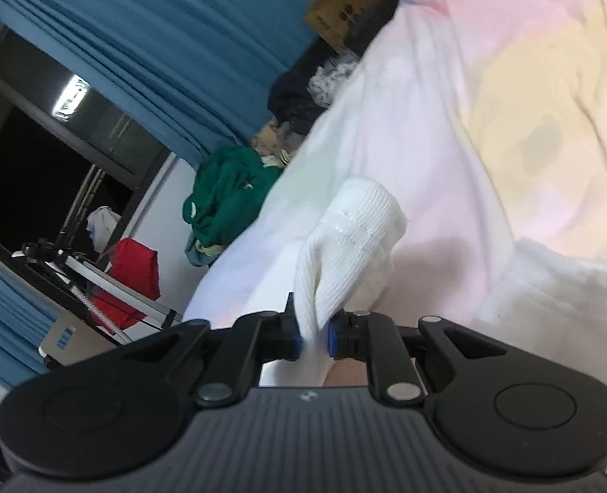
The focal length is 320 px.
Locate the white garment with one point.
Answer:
(348, 235)

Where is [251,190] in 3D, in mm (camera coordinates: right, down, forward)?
(-172, -185, 1056)

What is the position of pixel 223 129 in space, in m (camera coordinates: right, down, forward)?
(-0.369, -0.532, 1.393)

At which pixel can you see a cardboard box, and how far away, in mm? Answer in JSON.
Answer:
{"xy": [340, 10], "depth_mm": 1169}

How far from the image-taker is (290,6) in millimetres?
1331

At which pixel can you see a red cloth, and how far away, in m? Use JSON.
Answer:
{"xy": [136, 274], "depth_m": 1.148}

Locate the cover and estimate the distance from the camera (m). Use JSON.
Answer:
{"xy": [544, 127], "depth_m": 0.164}

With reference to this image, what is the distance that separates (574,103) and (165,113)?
1453mm

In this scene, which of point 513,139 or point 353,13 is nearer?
point 513,139

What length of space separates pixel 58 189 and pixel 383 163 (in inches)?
75.09

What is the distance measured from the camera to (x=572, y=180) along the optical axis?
0.448 ft

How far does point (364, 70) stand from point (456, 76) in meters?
0.21

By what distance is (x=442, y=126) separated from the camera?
255 millimetres

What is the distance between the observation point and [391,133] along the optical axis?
1.036ft

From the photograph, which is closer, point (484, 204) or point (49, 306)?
point (484, 204)

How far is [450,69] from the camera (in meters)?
0.28

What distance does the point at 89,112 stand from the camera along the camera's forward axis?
1320mm

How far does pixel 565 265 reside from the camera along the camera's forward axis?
12.1cm

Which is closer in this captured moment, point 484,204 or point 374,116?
point 484,204

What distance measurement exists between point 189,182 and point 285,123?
1.939 ft

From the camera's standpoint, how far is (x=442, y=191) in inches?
8.87
